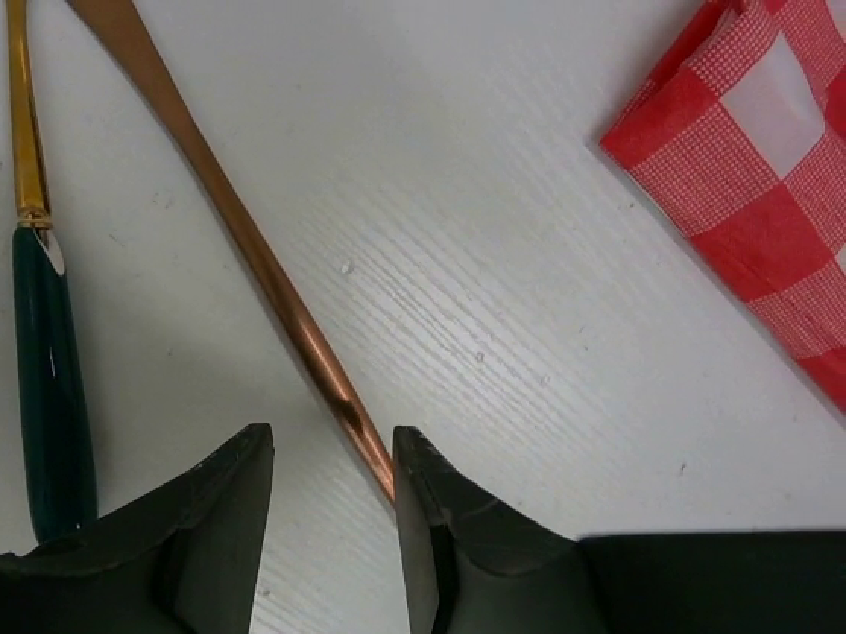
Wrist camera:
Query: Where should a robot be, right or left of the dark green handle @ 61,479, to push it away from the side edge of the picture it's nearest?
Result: left
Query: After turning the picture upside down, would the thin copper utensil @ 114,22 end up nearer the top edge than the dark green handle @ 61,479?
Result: no
